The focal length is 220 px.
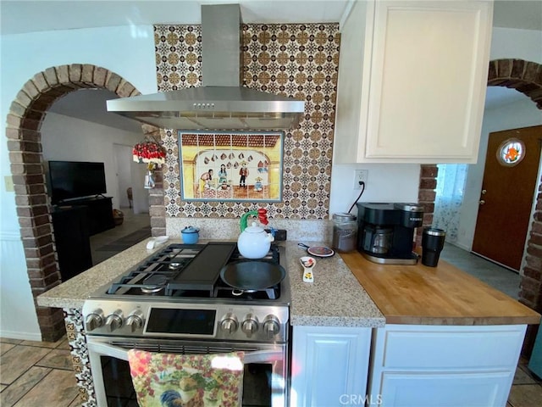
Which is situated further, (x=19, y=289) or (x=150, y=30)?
(x=19, y=289)

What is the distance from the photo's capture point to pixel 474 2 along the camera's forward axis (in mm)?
1037

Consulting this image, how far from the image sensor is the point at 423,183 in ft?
5.05

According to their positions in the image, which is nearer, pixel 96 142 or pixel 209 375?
pixel 209 375

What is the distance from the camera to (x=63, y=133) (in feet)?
14.1

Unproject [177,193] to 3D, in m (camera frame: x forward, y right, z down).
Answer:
(1.62, -0.68, -0.07)

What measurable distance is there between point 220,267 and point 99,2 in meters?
1.58

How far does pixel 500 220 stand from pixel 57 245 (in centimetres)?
567

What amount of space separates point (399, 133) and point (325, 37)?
0.83 meters

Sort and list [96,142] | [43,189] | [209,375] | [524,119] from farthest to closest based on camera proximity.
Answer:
[96,142] → [524,119] → [43,189] → [209,375]

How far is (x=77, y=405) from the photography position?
1402mm

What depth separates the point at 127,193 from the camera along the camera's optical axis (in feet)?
22.6

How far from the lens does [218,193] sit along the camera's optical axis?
5.26 feet

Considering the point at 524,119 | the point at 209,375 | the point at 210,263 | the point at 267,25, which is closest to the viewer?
the point at 209,375

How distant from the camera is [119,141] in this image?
5.82 m

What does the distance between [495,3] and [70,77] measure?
102 inches

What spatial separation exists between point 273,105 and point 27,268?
228cm

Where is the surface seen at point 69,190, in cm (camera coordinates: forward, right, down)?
(412, -372, -24)

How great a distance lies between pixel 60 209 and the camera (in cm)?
267

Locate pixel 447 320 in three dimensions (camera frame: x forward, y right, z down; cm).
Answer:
(85, 67, 44)

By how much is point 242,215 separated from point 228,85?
0.77m

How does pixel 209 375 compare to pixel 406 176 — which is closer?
pixel 209 375

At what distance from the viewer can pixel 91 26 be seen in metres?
1.46
